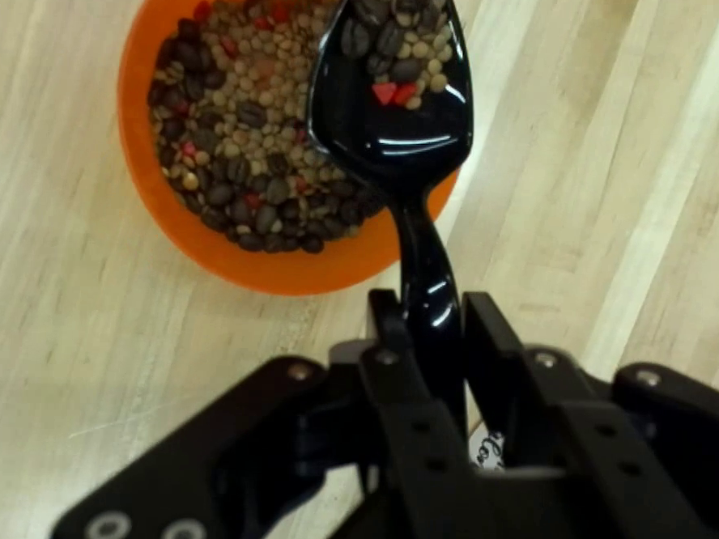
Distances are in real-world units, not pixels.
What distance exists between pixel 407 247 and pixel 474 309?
26 mm

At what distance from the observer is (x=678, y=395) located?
116mm

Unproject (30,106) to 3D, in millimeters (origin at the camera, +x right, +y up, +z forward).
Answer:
(-114, 56, 199)

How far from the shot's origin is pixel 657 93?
30.5 cm

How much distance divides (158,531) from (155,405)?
0.172 meters

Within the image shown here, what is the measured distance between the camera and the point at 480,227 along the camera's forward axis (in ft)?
0.925

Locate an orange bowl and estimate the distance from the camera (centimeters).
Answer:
(286, 274), 20.9 centimeters

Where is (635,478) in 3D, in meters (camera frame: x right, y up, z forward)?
(0.039, -0.030, 0.087)

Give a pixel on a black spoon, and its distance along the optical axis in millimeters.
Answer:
(402, 150), 172 millimeters

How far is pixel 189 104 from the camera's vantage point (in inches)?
8.09

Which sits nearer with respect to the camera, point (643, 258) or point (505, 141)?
point (505, 141)

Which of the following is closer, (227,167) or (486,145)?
(227,167)

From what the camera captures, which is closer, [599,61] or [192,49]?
[192,49]

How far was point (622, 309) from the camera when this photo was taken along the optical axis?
33.1 centimetres

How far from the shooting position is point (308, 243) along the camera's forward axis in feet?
0.730

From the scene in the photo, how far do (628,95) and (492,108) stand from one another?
0.078 m

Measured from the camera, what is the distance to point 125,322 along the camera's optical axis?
22.7cm

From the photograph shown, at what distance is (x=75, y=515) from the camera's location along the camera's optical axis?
8.0 centimetres

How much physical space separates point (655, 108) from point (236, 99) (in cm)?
21.4
